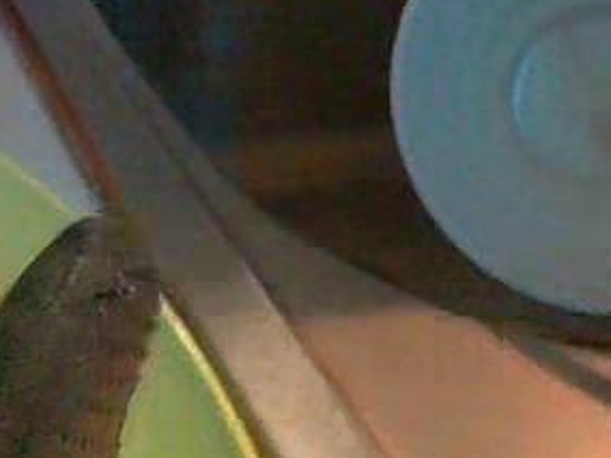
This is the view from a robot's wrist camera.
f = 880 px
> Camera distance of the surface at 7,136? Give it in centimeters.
Close to 22.9 centimeters.
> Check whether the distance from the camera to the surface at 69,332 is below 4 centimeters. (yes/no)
no
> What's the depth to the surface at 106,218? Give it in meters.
Depth: 0.099 meters.
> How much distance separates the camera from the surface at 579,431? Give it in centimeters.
17.4 centimeters.
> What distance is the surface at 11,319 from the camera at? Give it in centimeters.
The surface at 11,319 sits about 7.8 centimeters away.
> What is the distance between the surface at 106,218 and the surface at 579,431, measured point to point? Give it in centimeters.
Best guess: 11.5 centimeters.
